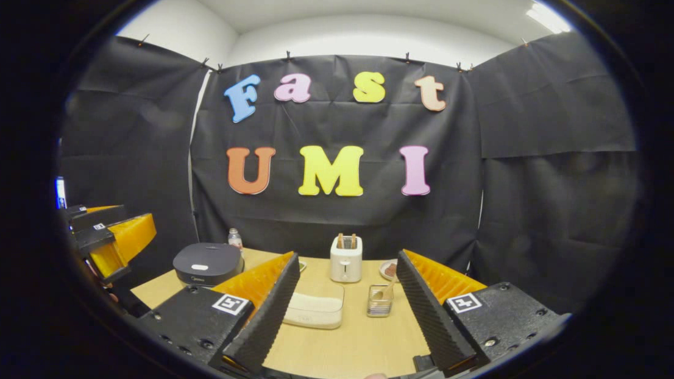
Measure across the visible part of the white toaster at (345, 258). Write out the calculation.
Actual size ≈ 12.5 cm
Edge pixels: (329, 257), (362, 259)
Size in the image = √((362 - 329)² + (259 - 257)²) = 33 px
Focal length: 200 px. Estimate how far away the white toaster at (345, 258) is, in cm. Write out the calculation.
Distance from the camera = focal length × actual size / size in the image = 200 × 12.5 / 33 = 75.8 cm
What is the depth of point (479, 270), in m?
0.88
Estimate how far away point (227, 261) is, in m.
0.46
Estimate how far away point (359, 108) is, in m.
1.12
